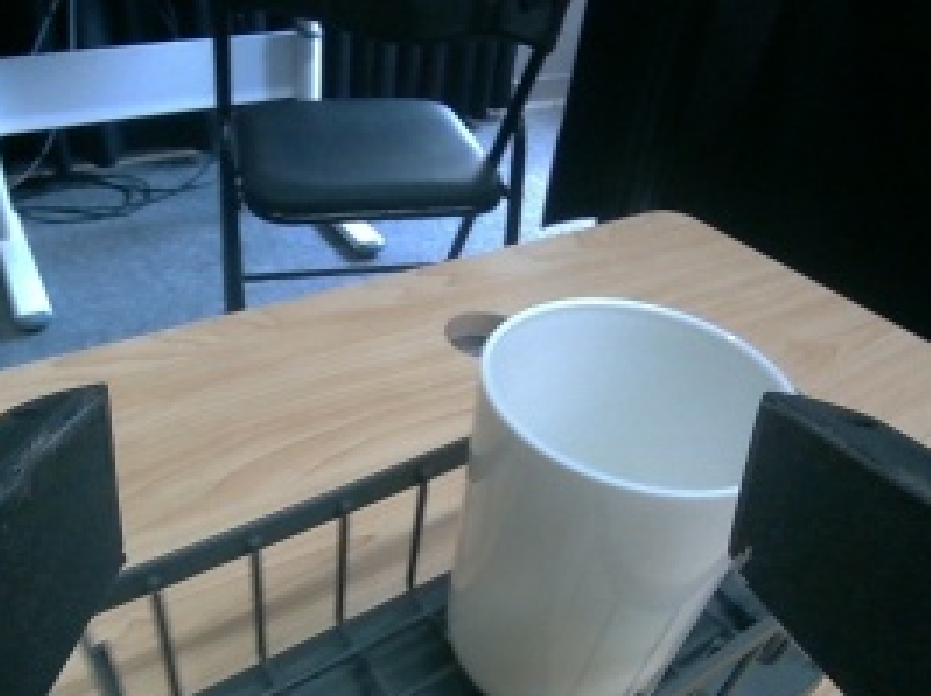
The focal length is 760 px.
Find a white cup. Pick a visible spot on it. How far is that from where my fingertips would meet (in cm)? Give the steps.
Where the fingertips would meet: pixel (421, 456), depth ≈ 11.4 cm
White cup: pixel (621, 386), depth ≈ 20.9 cm
Ahead = object depth − fingertip depth = 20.9 − 11.4 = 9.5 cm
Right of the fingertips ≈ 6.3 cm
Down from the fingertips ≈ -1.3 cm
Straight-line distance = √(ahead² + right² + down²) = √(9.5² + 6.3² + (-1.3)²) = 11.5 cm
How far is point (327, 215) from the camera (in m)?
1.013
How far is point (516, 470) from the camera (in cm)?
16.4
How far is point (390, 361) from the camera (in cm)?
42.6
